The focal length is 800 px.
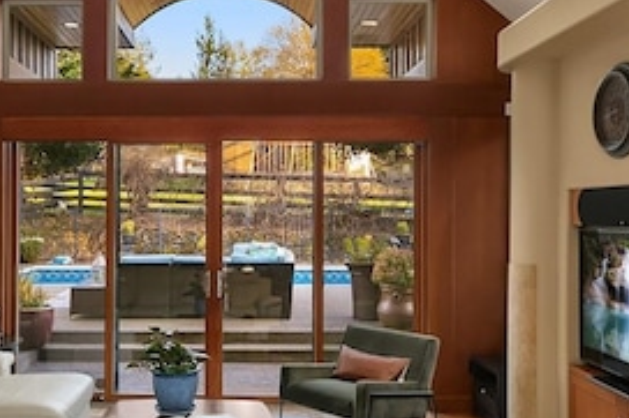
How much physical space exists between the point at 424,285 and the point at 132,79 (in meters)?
2.90

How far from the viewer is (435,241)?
261 inches

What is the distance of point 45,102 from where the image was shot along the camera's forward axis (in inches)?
247

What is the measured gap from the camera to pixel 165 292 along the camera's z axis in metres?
6.46

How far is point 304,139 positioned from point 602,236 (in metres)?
2.54

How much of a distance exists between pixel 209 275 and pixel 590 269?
2888 mm

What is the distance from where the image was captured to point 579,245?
16.9ft

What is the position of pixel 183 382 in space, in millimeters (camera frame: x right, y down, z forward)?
(-743, 982, 4387)

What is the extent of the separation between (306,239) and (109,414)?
2.13 m

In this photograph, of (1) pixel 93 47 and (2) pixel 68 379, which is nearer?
(2) pixel 68 379

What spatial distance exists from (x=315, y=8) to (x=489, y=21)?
4.52 ft

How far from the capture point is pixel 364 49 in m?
6.65

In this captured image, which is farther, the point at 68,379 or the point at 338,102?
the point at 338,102

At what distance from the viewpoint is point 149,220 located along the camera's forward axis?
6.45 meters

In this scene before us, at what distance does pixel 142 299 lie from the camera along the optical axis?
6.44m

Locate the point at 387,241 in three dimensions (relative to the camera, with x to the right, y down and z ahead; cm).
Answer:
(57, 28, 670)

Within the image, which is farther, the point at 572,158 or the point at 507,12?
the point at 507,12

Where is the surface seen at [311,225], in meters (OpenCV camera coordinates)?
(-0.05, 0.14, 6.60)

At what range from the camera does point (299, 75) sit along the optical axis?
663cm

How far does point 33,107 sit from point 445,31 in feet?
11.0

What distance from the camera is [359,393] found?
16.4 ft
